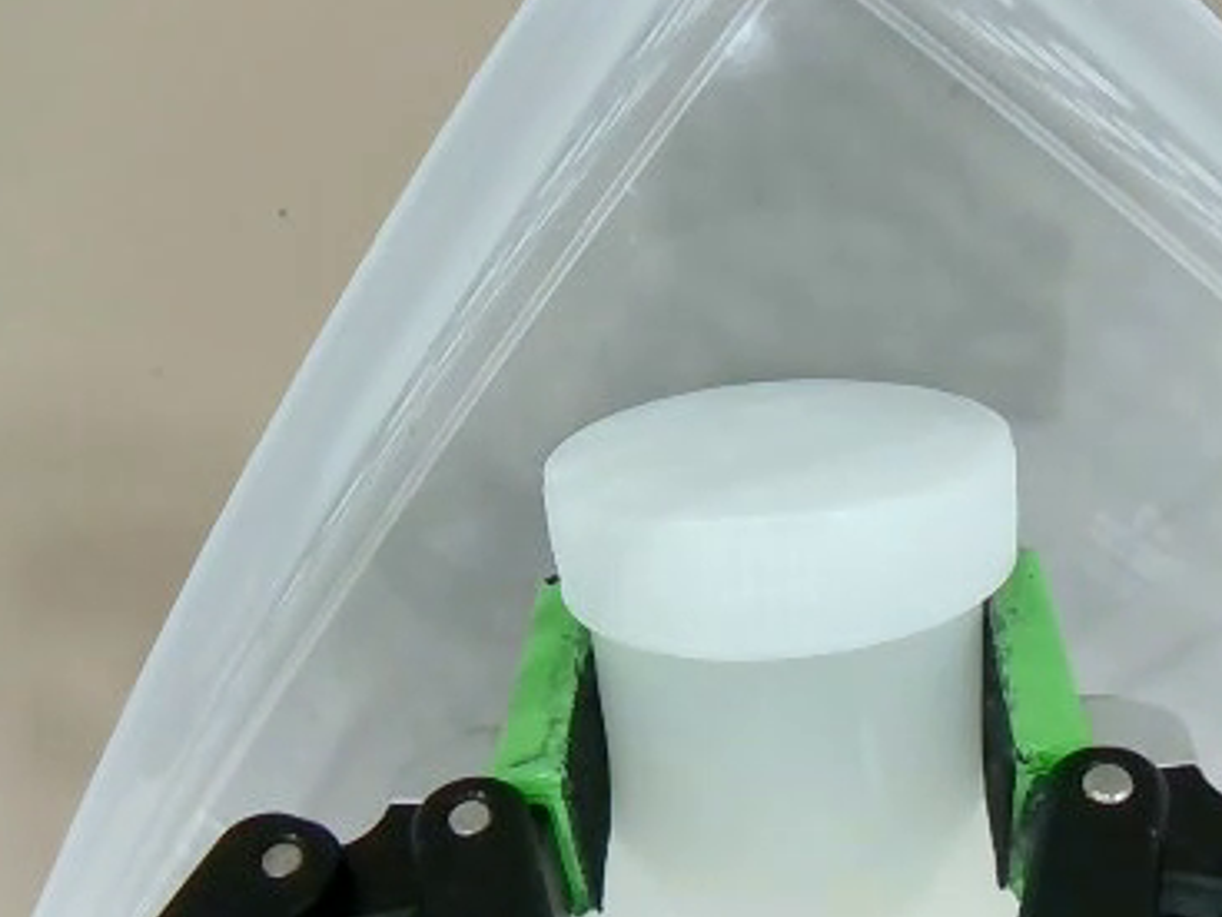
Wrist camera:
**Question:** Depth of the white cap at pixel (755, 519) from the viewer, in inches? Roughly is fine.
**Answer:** 4 inches

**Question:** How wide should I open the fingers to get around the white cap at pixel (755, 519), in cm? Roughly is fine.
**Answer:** 5 centimetres

